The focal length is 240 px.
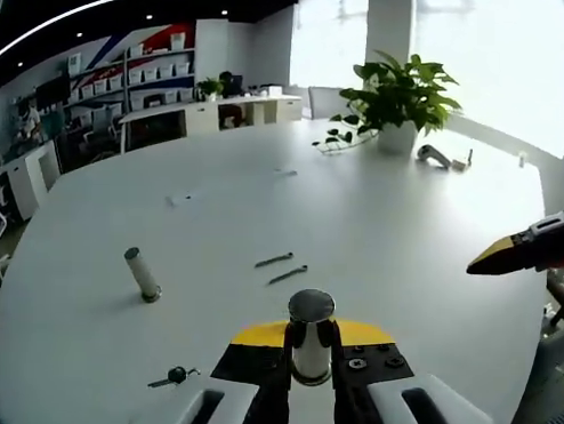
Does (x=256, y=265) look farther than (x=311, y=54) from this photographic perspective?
No

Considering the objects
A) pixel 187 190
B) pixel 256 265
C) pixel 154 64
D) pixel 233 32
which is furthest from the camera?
pixel 233 32

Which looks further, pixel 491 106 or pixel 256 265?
pixel 491 106

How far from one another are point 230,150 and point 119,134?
14.375ft

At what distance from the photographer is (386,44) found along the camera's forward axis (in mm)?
2048

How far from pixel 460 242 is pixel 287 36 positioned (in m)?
4.682

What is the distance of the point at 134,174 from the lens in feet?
1.959

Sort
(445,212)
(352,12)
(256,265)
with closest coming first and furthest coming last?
(256,265) → (445,212) → (352,12)

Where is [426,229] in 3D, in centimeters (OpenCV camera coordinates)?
(24.5, 2.9, 35.9)

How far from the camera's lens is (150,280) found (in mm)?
234

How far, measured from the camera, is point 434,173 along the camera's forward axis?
23.82 inches

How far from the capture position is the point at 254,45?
454.0cm

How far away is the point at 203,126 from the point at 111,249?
105.02 inches

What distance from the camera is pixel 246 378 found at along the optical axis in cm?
6.2

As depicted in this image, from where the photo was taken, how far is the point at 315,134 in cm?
94.0

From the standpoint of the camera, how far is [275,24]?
12.308ft

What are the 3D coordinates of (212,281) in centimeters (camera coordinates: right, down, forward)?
(-8.4, 8.2, 27.3)

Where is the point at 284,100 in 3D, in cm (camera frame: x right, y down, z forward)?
(1.3, -150.5, 300.9)

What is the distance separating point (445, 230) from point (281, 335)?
1.286ft

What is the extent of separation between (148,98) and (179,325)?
5.266 metres

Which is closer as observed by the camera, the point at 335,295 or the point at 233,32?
the point at 335,295

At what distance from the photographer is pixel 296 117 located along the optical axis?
125.19 inches

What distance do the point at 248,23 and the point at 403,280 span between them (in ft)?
19.953
